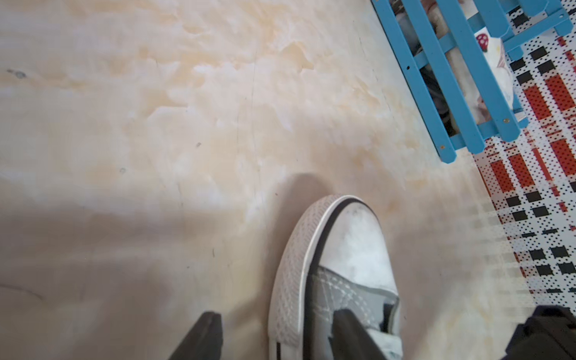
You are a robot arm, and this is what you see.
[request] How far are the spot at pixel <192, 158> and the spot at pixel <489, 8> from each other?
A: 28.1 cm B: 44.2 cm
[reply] B
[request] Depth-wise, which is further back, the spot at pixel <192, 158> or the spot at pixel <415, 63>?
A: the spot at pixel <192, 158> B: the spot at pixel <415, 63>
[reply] B
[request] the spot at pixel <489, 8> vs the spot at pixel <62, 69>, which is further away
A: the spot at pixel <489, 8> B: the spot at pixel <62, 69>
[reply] A
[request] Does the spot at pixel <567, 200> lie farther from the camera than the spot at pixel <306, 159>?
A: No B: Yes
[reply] B
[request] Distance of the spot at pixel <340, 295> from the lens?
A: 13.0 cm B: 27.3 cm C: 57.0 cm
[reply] A
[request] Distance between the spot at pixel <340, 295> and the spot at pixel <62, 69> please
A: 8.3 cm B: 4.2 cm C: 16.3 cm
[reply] C
